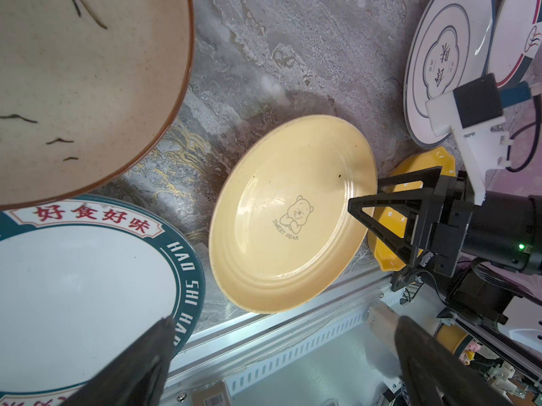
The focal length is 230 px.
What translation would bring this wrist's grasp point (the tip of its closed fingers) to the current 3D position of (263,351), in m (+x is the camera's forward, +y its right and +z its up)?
(0.219, -0.015, -0.138)

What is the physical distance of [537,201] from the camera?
172 millimetres

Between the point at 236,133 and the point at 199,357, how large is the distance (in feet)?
0.764

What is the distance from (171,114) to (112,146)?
39 millimetres

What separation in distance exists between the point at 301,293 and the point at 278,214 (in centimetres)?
10.4

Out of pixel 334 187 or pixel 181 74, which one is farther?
pixel 334 187

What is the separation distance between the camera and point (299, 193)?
0.790ft

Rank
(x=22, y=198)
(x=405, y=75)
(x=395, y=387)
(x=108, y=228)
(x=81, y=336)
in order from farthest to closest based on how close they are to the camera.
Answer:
(x=395, y=387) → (x=405, y=75) → (x=81, y=336) → (x=108, y=228) → (x=22, y=198)

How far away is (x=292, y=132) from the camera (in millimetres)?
200

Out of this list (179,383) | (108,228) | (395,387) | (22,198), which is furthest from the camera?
(395,387)

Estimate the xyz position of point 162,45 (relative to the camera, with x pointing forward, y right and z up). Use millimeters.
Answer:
(134, -62, 85)

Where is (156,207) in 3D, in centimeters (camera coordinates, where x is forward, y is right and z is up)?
(18.4, -8.8, -0.3)

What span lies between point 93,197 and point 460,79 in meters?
0.441

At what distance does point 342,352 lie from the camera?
437 mm

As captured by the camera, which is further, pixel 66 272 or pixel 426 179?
pixel 426 179

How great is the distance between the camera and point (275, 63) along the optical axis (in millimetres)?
184

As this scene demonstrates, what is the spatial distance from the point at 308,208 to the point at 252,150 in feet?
0.354

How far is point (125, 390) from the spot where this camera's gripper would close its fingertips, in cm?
5.4

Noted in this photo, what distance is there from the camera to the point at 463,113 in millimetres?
169

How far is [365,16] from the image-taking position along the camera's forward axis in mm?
206

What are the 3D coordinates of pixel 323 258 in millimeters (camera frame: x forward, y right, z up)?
(295, 69, -68)

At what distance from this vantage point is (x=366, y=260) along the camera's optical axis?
36.6 cm

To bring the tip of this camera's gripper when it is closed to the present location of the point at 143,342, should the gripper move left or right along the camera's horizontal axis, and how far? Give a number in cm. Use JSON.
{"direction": "left", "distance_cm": 4.8}

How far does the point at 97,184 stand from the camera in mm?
131

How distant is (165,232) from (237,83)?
0.120 meters

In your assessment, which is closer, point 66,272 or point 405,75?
point 66,272

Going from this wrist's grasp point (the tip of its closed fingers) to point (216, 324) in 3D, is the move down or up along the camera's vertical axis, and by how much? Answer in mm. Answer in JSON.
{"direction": "down", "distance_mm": 77}
